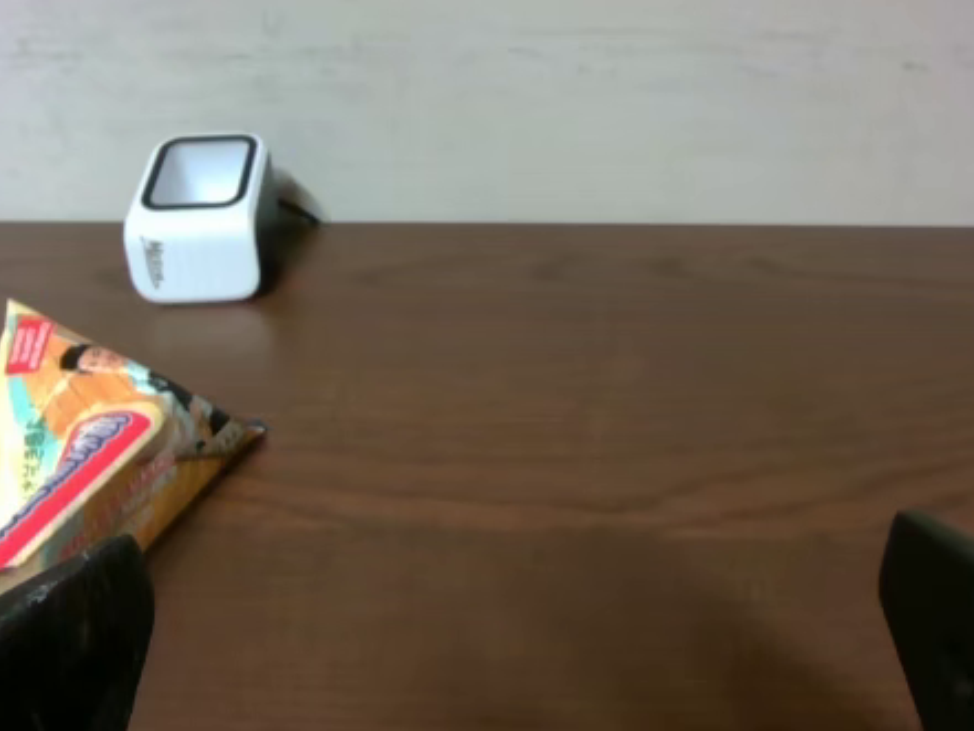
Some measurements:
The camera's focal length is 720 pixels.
Question: Would you agree or disagree that, from the camera's view, the white barcode scanner is not on the gripper's left?
Answer: disagree

Question: Pushing the white barcode scanner rightward: does that bring it nearer the image centre?
Answer: yes

Question: With scissors working down from the picture's top, which of the white barcode scanner or the snack packet at (98, 445) do they reach first?
Answer: the white barcode scanner

